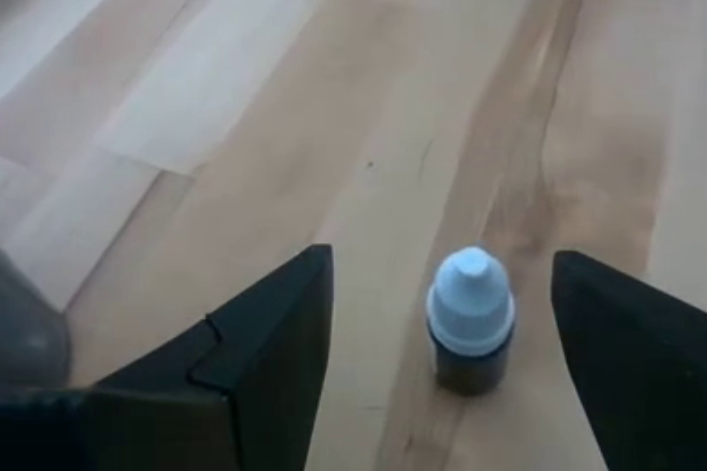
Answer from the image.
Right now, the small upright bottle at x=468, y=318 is 1 centimetre from the gripper tips.
